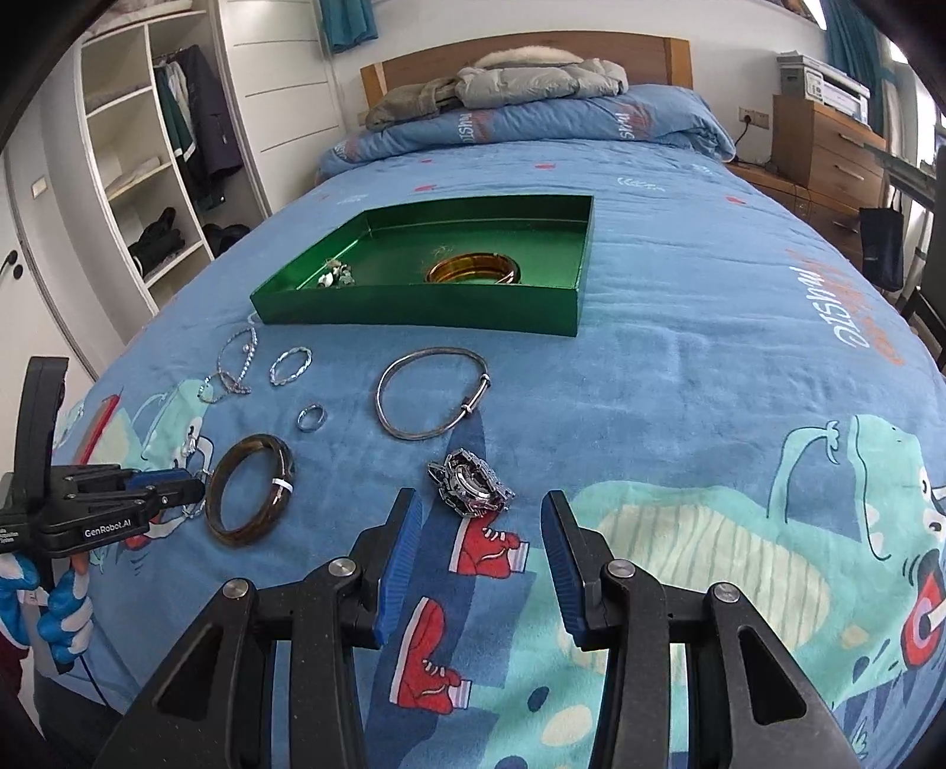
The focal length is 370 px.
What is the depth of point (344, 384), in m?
0.228
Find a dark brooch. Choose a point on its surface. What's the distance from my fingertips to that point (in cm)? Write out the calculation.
Where the fingertips would meet: pixel (484, 504), depth ≈ 12.9 cm
Dark brooch: pixel (470, 482), depth ≈ 15.7 cm
Ahead = object depth - fingertip depth = 15.7 - 12.9 = 2.8 cm
Right of the fingertips ≈ -0.6 cm
Down from the fingertips ≈ -0.2 cm
Total distance = √(ahead² + right² + down²) = √(2.8² + (-0.6)² + (-0.2)²) = 2.9 cm
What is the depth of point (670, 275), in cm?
26.6
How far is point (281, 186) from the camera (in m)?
1.231
